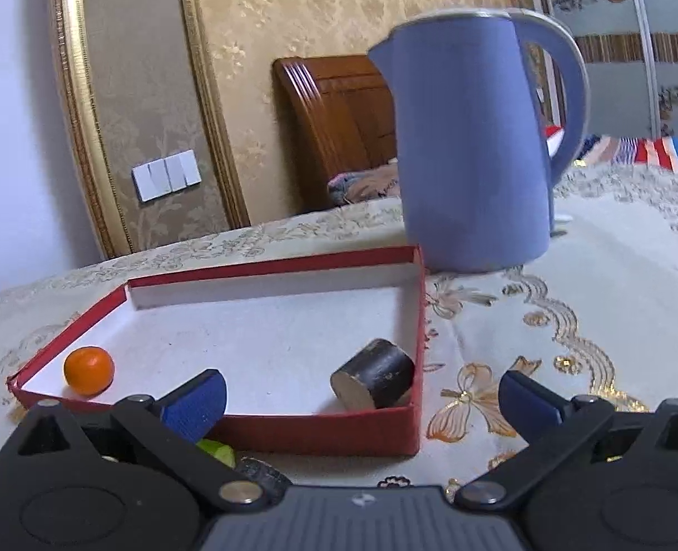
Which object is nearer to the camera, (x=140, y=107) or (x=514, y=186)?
(x=514, y=186)

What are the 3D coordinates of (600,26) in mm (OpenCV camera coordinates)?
(2044, -1989, 2354)

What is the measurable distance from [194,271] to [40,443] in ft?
1.130

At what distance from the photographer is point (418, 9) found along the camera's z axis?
156.6 centimetres

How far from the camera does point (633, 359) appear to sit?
0.654ft

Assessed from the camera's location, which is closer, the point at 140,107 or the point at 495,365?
the point at 495,365

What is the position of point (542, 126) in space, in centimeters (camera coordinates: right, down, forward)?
(18.9, -14.1, 33.7)

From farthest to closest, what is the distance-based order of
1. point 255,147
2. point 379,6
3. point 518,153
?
point 379,6
point 255,147
point 518,153

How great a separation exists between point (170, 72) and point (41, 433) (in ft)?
3.601

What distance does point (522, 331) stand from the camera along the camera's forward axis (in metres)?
0.256

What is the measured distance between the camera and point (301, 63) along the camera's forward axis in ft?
3.877

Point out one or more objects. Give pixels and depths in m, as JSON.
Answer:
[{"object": "dark sugarcane-like stub", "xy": [372, 380], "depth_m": 0.203}, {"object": "blue kettle", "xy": [477, 142], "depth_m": 0.322}]

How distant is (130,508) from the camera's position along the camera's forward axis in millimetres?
49

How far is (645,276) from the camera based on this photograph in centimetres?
27.5

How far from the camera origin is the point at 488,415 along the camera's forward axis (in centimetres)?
19.9

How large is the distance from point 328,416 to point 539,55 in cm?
307.9

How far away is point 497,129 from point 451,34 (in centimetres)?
9.1

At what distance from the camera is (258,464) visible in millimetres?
163
